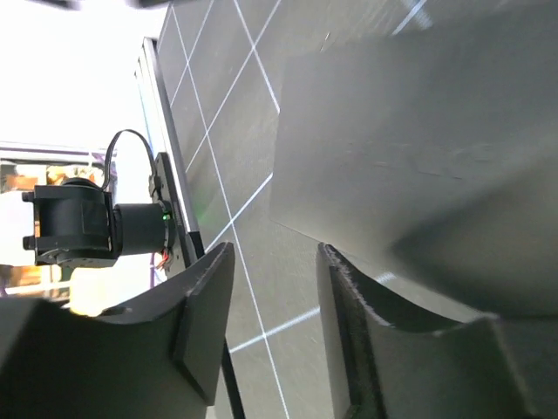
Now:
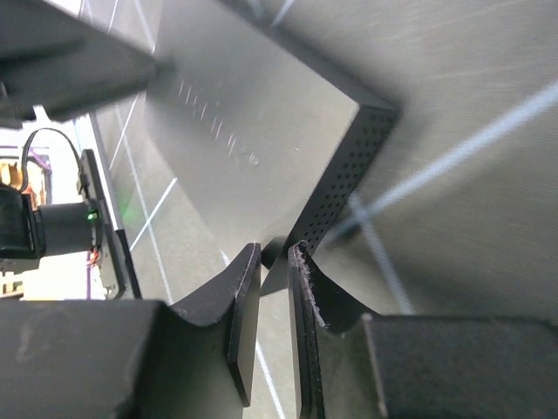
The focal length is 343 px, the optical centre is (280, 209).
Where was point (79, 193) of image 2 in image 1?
[151, 195]
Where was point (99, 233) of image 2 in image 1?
[172, 235]
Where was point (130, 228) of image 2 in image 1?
[207, 229]
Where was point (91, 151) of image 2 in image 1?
[165, 154]
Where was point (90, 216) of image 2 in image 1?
[164, 217]
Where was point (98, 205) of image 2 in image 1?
[171, 207]
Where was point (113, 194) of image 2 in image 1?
[188, 196]
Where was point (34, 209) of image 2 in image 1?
[113, 207]
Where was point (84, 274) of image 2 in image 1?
[146, 277]
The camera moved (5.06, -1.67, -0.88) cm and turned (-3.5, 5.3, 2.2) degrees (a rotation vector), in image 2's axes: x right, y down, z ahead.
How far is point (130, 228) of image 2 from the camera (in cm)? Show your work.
In image 1: (207, 229)
Lens distortion: small
Corrected for the turn = (207, 229) rotated by (3.5, -5.3, -2.2) degrees = (174, 212)
Parallax in x = 174 − 130 = 44 px
Pixels from centre = 174 − 280 = -106 px
Depth = (focal length × move right − pixels from centre × move ahead) ÷ parallax = (343 × 5.06 − (-106) × (-0.88)) ÷ 44 = (1735.58 − 93.28) ÷ 44 = 1642.3 ÷ 44 = 37.3 cm
